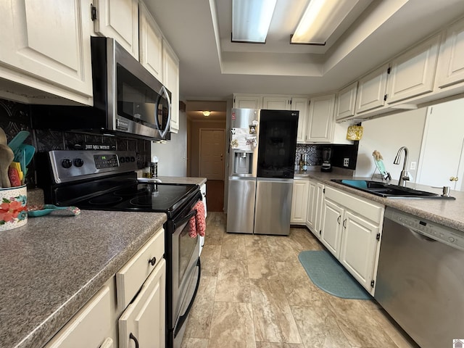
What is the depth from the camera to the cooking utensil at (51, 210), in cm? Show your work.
Opposite edges: (27, 211), (80, 209)
Physical size across the view: about 21.6 cm
Apparent size = sqrt((80 - 27)^2 + (211 - 209)^2) = 53 px
Focal length: about 190 px
Depth = focal length * physical size / apparent size = 190 * 21.6 / 53 = 77.4 cm
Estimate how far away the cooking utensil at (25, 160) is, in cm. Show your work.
Opposite edges: (34, 147), (23, 176)
Physical size across the view: about 11.9 cm
Apparent size = sqrt((34 - 23)^2 + (176 - 147)^2) = 31 px
Depth = focal length * physical size / apparent size = 190 * 11.9 / 31 = 72.9 cm
